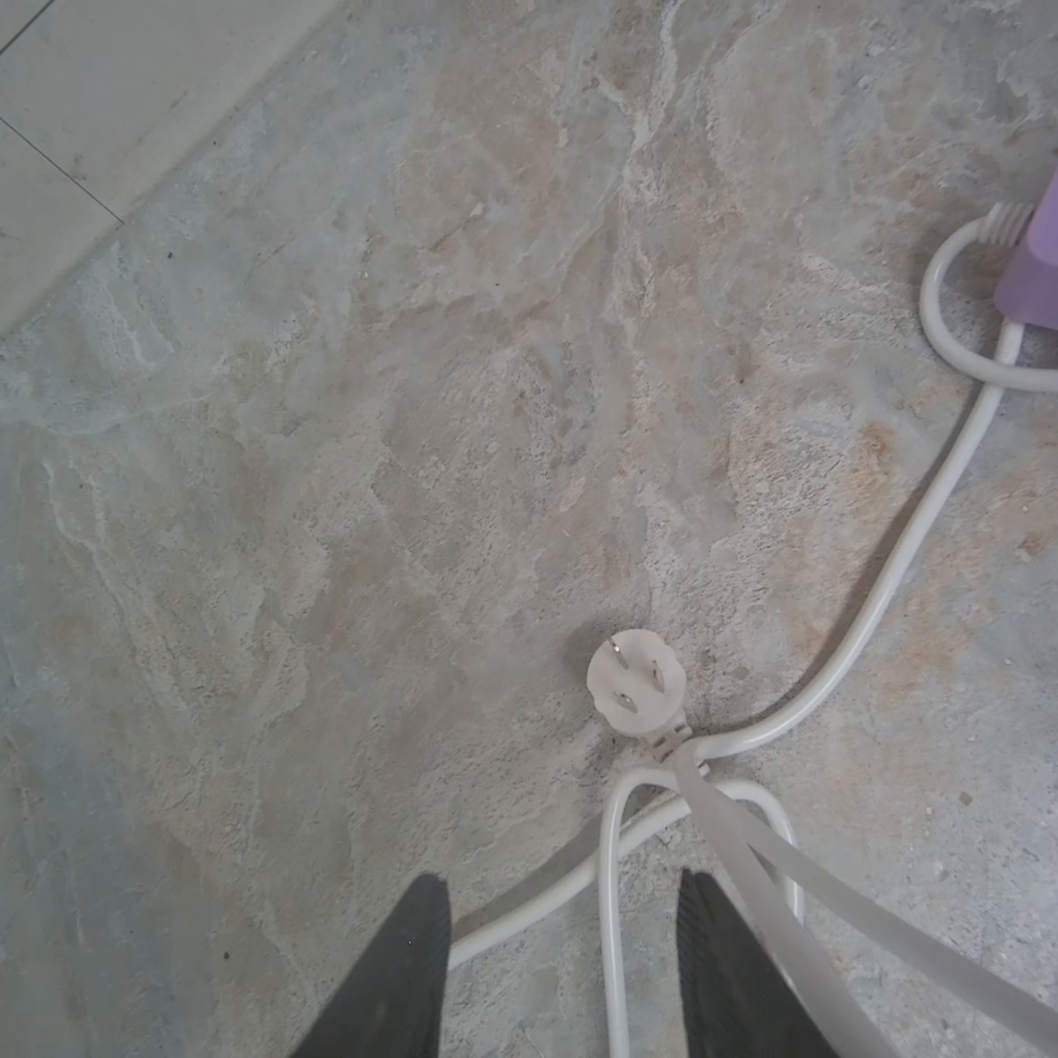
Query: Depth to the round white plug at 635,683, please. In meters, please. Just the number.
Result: 0.227
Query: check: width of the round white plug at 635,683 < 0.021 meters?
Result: No
